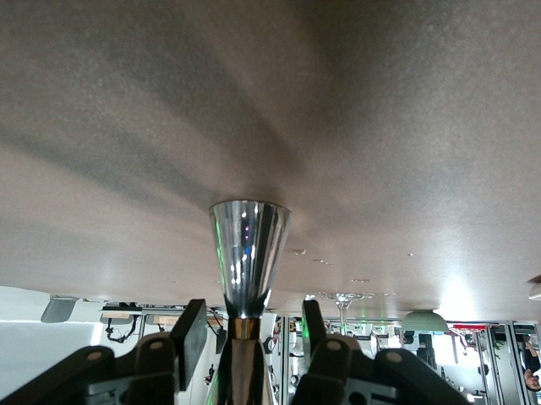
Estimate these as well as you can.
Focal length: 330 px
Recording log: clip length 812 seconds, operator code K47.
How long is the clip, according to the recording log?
The clip is 812 seconds long.
What's the depth of the silvery cone at <248, 245> in this frame (m)?
~0.140 metres
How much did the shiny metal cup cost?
The photo can't show what the cup cost, so I can't tell.
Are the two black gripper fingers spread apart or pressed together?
The two black gripper fingers are spread apart.
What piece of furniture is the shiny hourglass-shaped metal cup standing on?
Table
